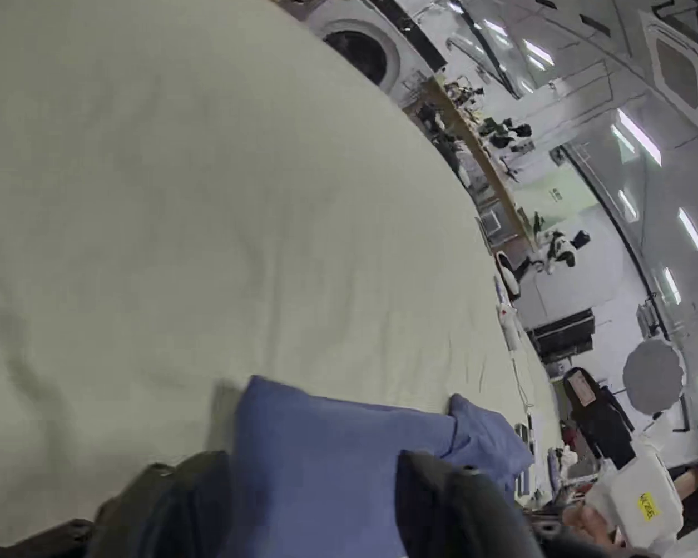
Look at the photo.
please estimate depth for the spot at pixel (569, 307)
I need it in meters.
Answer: 4.141 meters
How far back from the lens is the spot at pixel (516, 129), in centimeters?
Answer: 386.7 centimeters
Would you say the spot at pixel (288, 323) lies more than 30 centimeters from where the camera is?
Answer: No
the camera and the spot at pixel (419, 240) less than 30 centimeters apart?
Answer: No
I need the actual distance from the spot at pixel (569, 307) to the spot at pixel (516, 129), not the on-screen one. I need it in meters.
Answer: 2.688 meters
